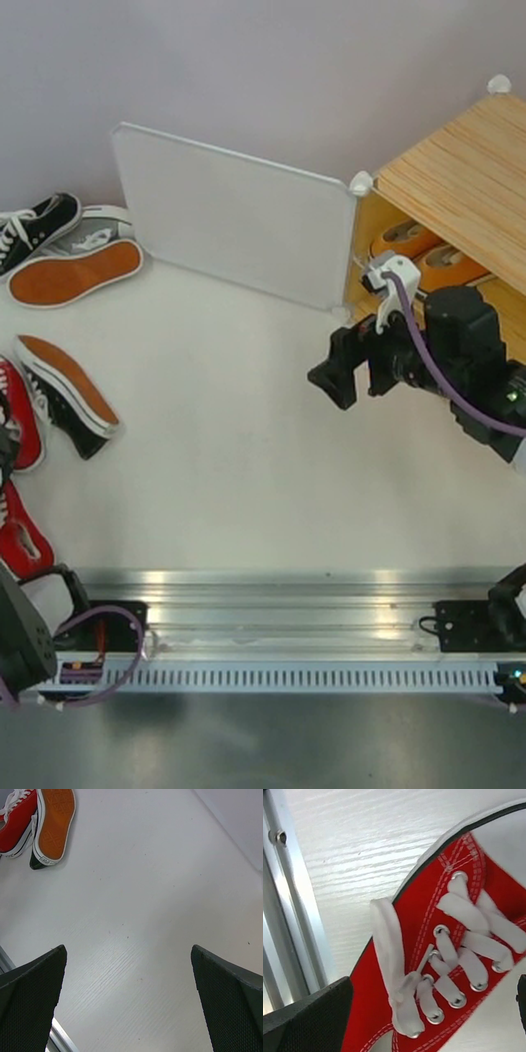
Query: How far ahead along the tool axis is the red shoe at (446, 968) from the TCP? I need it in m.
Result: 0.016 metres
Query: lateral delta fingertips to the red shoe at (446, 968)
I need it in m.
Result: Right 0.008 metres
